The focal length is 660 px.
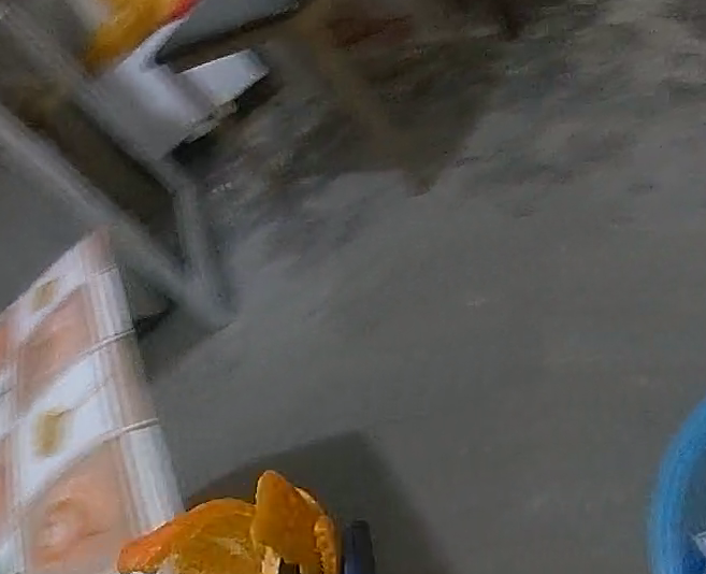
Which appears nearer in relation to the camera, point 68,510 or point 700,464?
point 68,510

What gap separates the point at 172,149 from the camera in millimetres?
1737

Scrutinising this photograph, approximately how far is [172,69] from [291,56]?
364mm

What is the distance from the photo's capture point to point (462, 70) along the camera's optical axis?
1.300m

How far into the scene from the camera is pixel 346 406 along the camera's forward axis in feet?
3.054

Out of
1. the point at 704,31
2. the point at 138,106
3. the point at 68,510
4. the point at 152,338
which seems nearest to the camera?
the point at 68,510

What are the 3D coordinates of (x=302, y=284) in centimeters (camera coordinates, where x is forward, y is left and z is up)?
(116.2, 8.8, 0.5)

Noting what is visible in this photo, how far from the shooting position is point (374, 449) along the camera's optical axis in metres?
0.858

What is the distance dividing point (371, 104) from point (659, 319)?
21.82 inches

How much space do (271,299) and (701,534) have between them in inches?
34.88

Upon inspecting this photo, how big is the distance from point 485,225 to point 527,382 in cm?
29.4

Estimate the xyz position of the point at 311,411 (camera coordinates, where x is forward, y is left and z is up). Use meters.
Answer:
(0.967, 0.062, -0.183)

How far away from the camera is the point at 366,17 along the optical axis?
136.2 centimetres

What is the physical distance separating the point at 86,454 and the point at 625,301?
66.0 cm

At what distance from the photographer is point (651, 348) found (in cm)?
72.2

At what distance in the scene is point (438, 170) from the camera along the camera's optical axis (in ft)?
3.753

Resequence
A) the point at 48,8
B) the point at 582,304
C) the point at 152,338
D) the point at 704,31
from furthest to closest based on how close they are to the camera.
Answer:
the point at 48,8, the point at 152,338, the point at 704,31, the point at 582,304

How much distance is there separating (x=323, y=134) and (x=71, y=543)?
1.223m

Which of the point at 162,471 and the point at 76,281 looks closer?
the point at 162,471

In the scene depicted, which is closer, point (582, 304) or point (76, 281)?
point (76, 281)

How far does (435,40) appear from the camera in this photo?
4.588ft

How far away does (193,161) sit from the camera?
1753 millimetres

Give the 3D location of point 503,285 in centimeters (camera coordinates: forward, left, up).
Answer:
(90.7, -20.9, 0.5)
